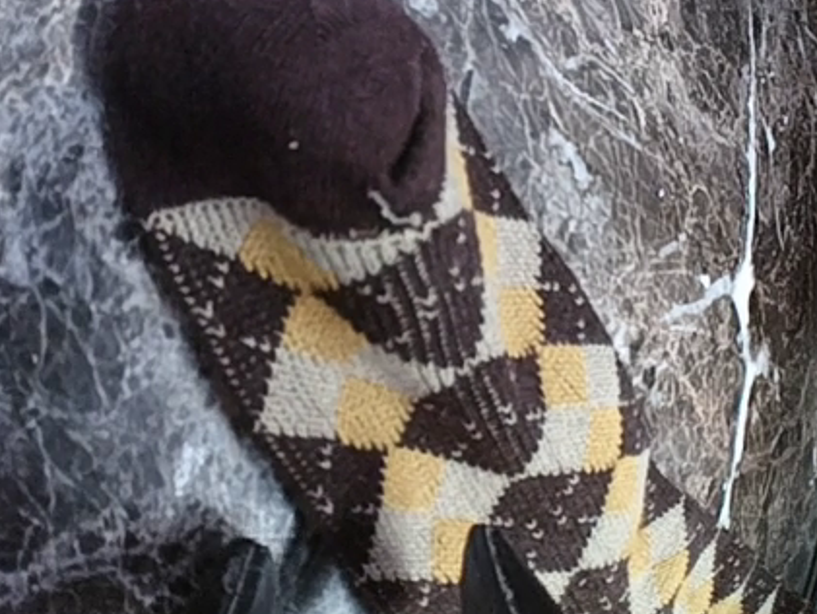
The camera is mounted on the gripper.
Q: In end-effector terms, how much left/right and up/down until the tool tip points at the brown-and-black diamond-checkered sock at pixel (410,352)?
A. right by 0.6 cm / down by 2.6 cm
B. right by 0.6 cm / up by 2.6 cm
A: B
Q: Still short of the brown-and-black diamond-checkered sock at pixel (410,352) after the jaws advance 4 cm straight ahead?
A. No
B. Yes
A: A
